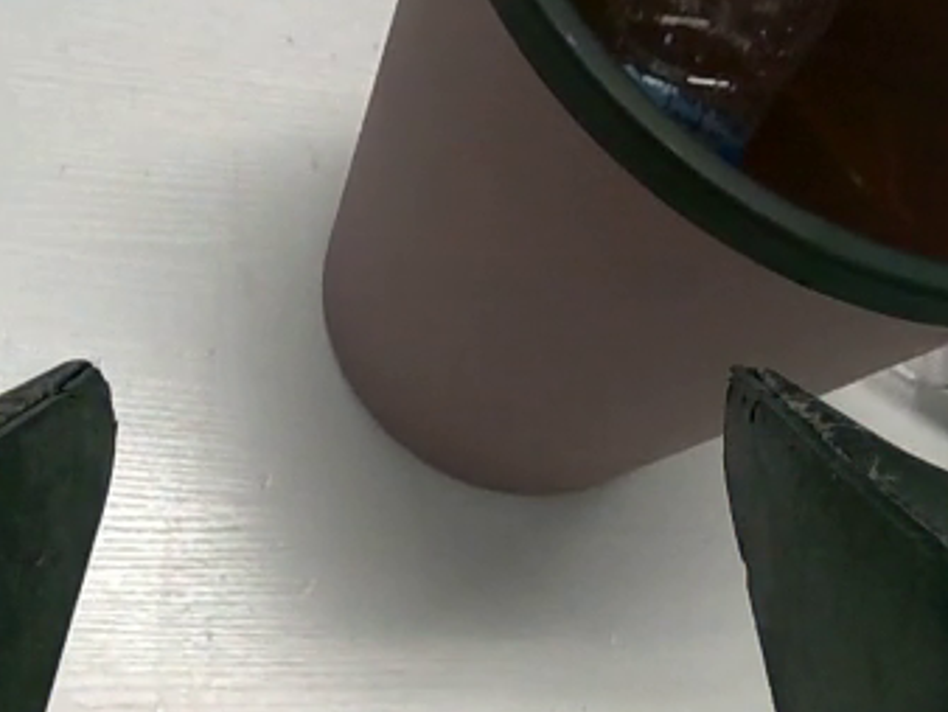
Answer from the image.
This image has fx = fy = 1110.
(1) what depth is the bin @ (531, 312) at
A. 0.146 m B. 0.080 m C. 0.044 m D. 0.268 m
Solution: D.
(2) For alignment with the bin @ (531, 312), what lateral step should the arm take?
A. left by 0.024 m B. right by 0.024 m
Solution: B.
